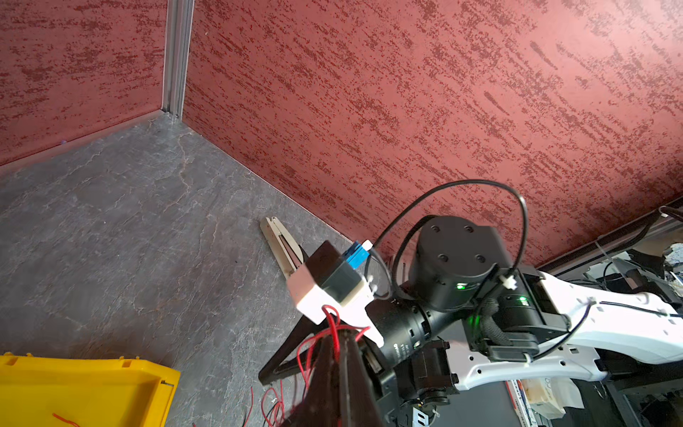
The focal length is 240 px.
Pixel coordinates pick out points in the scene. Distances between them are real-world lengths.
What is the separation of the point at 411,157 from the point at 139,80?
0.624 meters

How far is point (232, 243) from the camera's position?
19.45 inches

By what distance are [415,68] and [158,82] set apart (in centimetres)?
58.9

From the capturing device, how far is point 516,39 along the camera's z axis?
402 millimetres

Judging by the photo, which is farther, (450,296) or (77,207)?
(77,207)

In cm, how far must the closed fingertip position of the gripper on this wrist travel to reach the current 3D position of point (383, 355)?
12.7

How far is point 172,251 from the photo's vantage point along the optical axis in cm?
42.8

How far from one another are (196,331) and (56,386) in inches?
5.71

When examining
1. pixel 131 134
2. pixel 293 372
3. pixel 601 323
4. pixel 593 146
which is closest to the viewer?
pixel 293 372

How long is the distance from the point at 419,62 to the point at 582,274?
2.008 feet

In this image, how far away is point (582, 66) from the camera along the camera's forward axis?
40.0cm

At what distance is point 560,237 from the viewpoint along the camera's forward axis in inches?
22.69

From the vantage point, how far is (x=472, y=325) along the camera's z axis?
0.774 ft

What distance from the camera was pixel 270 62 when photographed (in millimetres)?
525

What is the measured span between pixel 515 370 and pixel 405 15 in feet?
1.857

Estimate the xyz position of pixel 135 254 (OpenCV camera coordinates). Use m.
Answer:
(-0.336, 0.066, 0.395)

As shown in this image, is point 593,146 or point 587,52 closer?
point 587,52

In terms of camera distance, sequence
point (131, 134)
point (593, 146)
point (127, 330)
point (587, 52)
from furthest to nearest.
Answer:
point (131, 134), point (593, 146), point (587, 52), point (127, 330)

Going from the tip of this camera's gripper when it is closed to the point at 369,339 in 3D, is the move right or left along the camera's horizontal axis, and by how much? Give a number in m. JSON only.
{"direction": "right", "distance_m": 0.027}

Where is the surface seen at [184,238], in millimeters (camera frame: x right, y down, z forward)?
(-290, 47, 450)

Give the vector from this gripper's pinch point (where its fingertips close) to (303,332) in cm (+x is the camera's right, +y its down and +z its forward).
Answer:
(-3.3, 5.5, 12.9)

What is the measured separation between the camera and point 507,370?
1.179 feet

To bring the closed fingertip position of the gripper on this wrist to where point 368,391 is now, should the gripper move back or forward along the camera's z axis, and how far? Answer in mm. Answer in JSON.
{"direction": "back", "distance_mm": 29}

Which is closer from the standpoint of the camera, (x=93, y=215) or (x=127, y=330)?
(x=127, y=330)

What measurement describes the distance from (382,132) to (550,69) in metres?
0.302

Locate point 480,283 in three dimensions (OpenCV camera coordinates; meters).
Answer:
(0.118, 0.056, 0.200)

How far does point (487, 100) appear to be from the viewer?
0.460 meters
